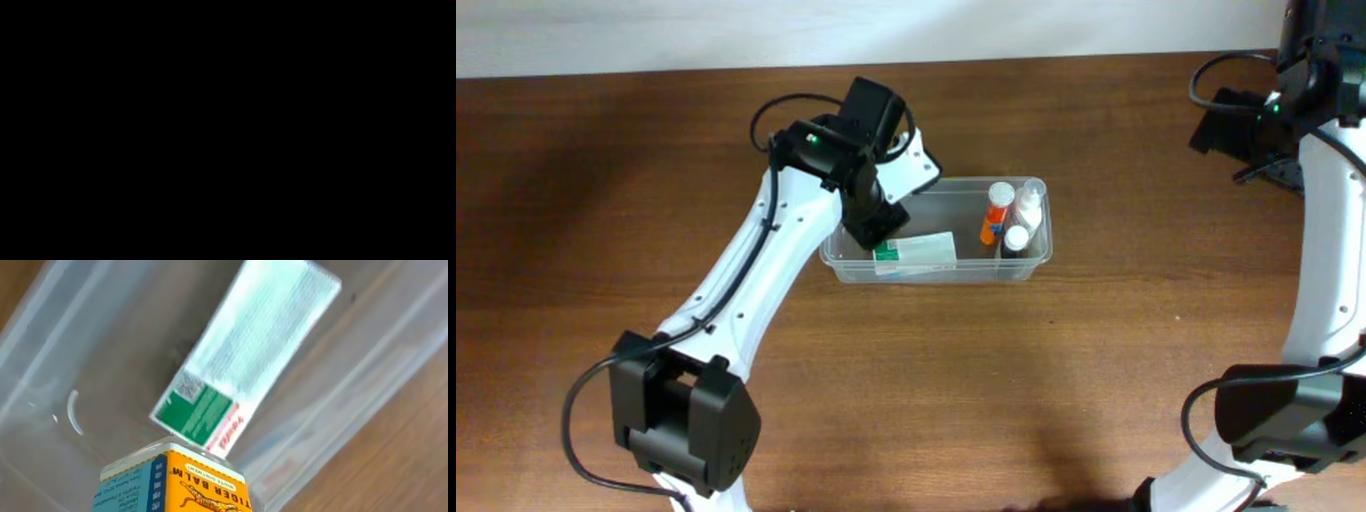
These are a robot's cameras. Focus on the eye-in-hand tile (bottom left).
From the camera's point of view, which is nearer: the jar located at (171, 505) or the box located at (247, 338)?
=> the jar
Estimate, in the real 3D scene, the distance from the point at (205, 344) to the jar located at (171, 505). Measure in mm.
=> 144 millimeters
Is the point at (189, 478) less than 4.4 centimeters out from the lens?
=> no
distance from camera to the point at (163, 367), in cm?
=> 24.4 centimeters
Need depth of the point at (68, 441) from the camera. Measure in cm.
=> 25.1 centimeters
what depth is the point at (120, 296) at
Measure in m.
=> 0.238 meters
